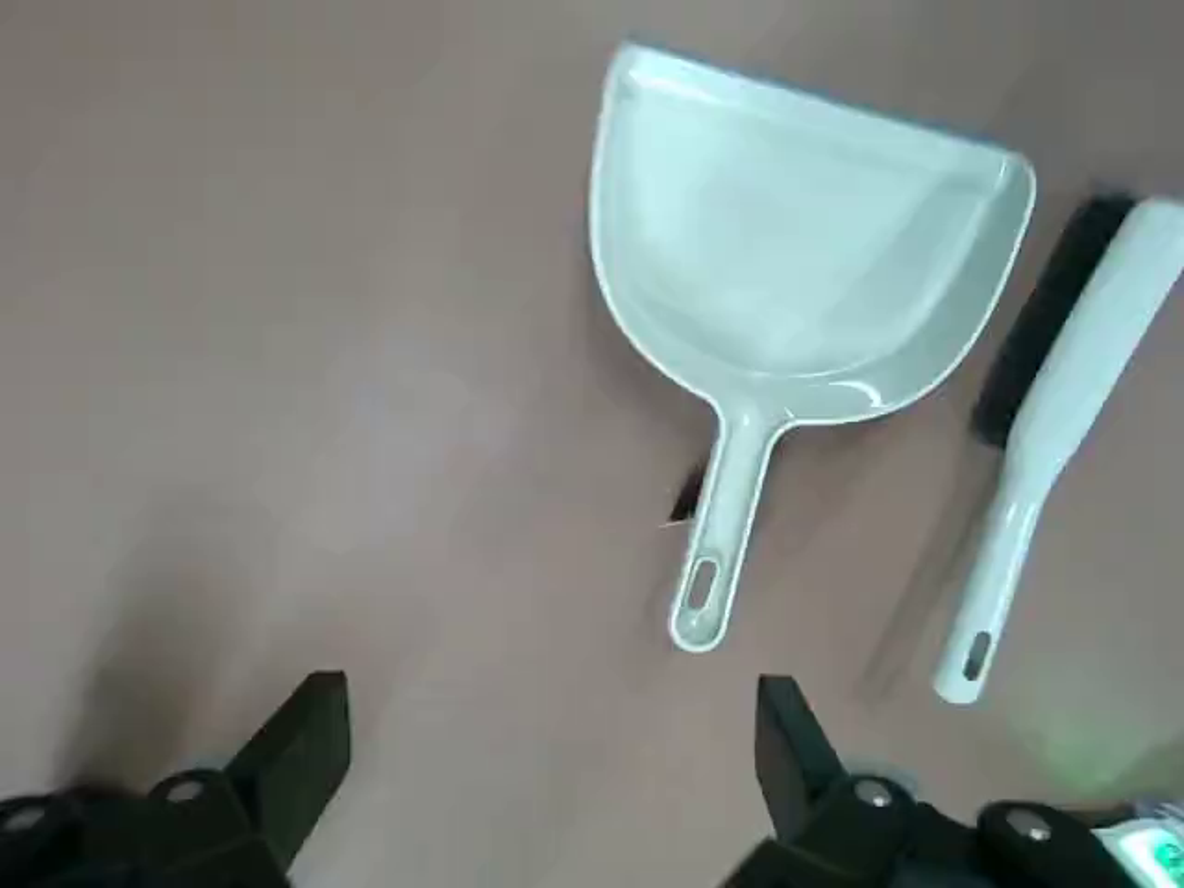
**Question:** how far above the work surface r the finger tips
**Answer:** 28.8 cm

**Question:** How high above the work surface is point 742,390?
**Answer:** 3.0 cm

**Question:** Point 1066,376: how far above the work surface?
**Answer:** 5.0 cm

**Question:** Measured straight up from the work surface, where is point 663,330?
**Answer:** 1.6 cm

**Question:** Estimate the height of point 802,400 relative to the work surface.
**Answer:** 3.0 cm

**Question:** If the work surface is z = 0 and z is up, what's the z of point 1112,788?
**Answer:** 0.0 cm

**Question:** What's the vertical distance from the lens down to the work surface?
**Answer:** 42.3 cm

